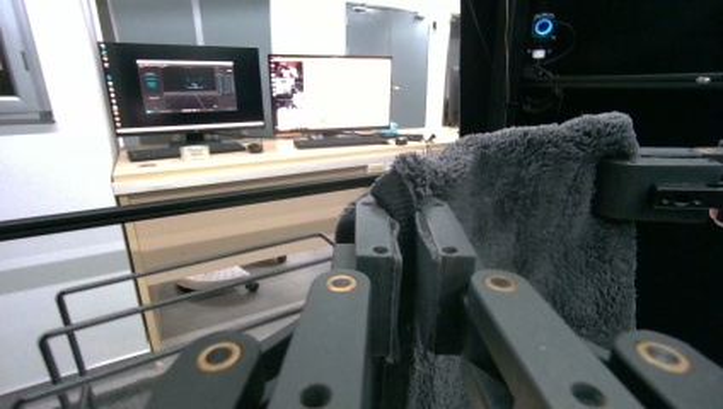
(1) How broad is the monitor near (x=329, y=89)?
A) 0.1 metres B) 0.6 metres C) 0.2 metres D) 0.4 metres
Solution: D
(2) The length of the monitor near (x=329, y=89) is what?
A) 1.2 metres B) 2.5 metres C) 0.6 metres
Solution: C
